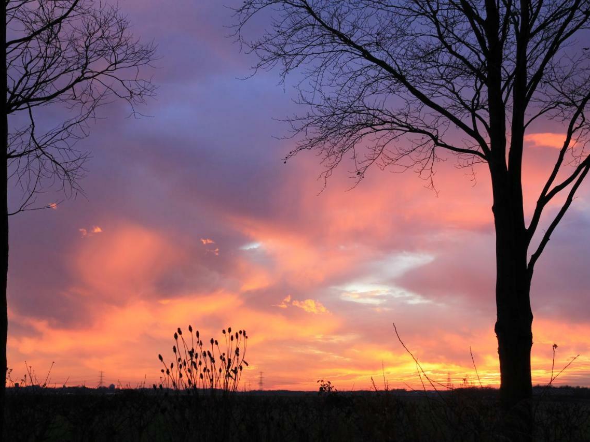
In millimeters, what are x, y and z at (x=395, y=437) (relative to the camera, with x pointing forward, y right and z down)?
(6754, 1235, 2667)

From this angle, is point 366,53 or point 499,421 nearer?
point 499,421

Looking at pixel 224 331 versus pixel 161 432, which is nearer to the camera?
pixel 224 331

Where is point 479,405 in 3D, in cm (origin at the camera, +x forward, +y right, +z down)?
(700, 235, 237)

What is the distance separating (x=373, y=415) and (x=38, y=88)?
6834 mm

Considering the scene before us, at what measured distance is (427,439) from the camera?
7958 mm

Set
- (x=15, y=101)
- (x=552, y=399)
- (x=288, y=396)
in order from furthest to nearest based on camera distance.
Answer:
(x=288, y=396) > (x=552, y=399) > (x=15, y=101)

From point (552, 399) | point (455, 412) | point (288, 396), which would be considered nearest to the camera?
point (455, 412)

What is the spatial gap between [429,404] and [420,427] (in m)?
0.48

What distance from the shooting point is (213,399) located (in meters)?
6.73

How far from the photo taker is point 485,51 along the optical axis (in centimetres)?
886

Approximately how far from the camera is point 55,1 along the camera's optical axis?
9.19m

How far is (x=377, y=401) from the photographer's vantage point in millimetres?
7133

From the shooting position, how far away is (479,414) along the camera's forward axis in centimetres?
670

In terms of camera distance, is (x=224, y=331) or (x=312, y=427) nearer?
(x=224, y=331)

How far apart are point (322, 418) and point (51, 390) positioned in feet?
36.2

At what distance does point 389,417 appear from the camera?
6.45 m

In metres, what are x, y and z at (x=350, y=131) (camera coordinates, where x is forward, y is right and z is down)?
(9.78, 0.98, -1.60)

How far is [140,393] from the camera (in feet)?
30.6

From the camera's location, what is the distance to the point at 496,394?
9.06m

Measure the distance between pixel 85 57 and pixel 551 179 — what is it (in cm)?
791

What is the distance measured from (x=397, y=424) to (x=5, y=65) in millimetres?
8202

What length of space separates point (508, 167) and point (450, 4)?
9.52 feet
